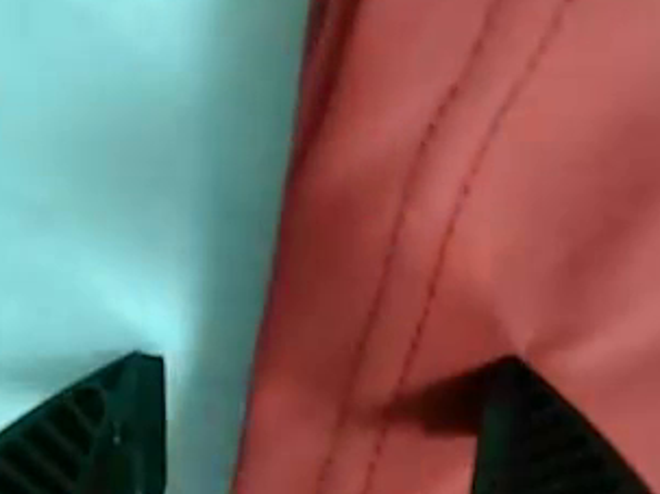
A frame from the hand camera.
Q: Would you say the point at (602,384) is behind the point at (53,11), depth-wise, from the camera's view? True or false?
A: True.
Q: Tell me the distance from the viewpoint to the point at (31,20). Give it in metres. Tell me briefly.
A: Roughly 0.101 metres.
Q: Judging from the image, how far is the point at (334,410) from the point at (652,48) (metres)? Tell me briefly.
A: roughly 0.057 metres
Q: Find the distance between the point at (360,79) and the camera. Give it in metres. Tell me briefly.
A: Depth: 0.111 metres.
Q: What distance separates the point at (652,48) from the camera (metres)? Tell me briefly.
A: It's about 0.116 metres away.
Q: Tell me the distance from the viewpoint to the point at (334,410). Give it in metres. Tell me briefly.
A: I'd estimate 0.128 metres.
